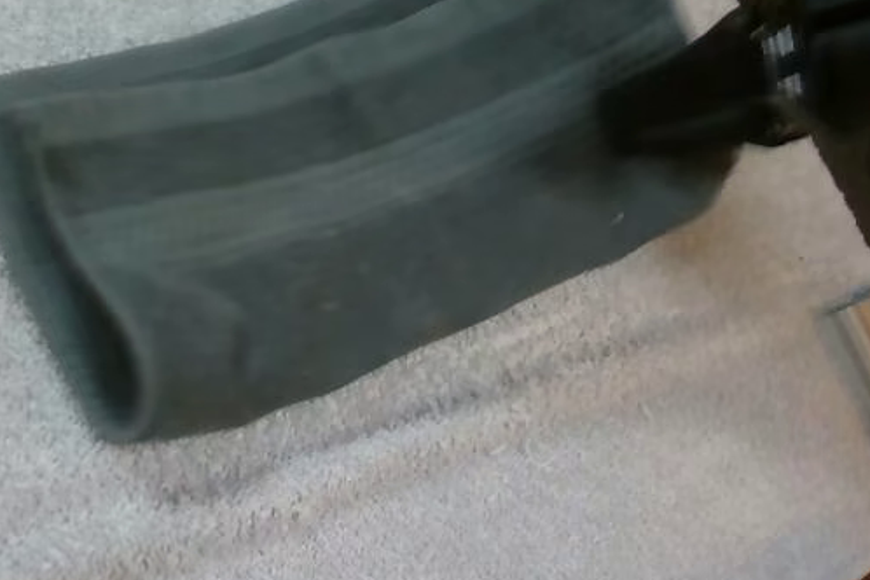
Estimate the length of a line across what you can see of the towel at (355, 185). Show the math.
Actual size ≈ 12.9 cm
Edge pixels: (288, 3), (415, 347)
Size in the image = √((415 - 288)² + (347 - 3)²) = 367 px
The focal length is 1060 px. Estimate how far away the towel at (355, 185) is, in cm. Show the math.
Distance from the camera = focal length × actual size / size in the image = 1060 × 12.9 / 367 = 37.3 cm
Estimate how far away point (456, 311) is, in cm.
37.6
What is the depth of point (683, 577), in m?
0.385
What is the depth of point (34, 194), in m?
0.302
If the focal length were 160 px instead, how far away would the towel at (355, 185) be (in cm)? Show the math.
Distance from the camera = focal length × actual size / size in the image = 160 × 12.9 / 367 = 5.6 cm
